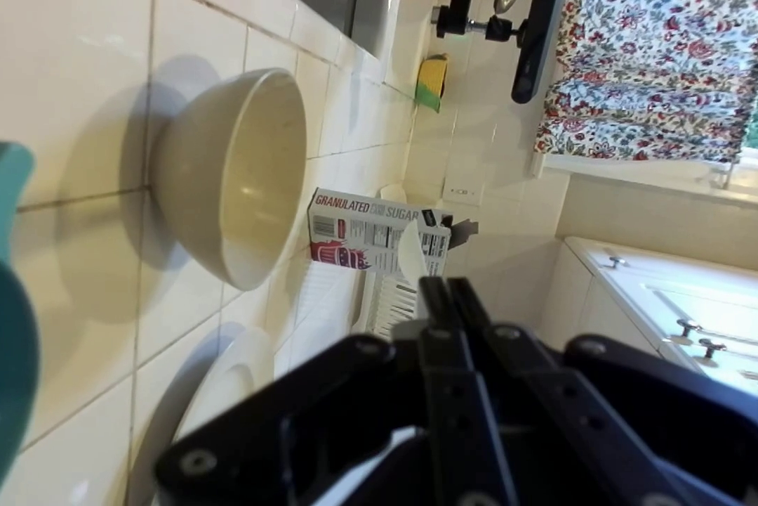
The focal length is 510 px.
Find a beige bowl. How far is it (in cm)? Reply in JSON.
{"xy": [238, 216], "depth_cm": 33.4}
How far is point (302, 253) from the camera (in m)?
0.61
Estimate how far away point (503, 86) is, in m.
1.39
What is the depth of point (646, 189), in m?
1.39
